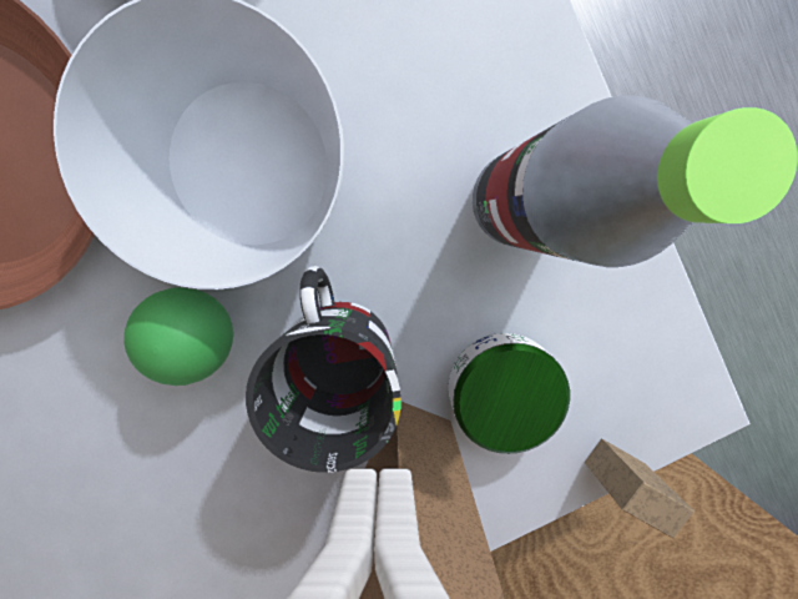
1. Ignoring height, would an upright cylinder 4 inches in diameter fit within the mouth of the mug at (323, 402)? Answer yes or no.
no
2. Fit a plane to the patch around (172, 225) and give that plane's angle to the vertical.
18 degrees
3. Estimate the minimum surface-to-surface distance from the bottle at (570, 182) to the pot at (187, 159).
3 inches
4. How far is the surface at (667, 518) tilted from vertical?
90 degrees
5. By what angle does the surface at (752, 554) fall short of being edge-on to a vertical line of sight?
0 degrees
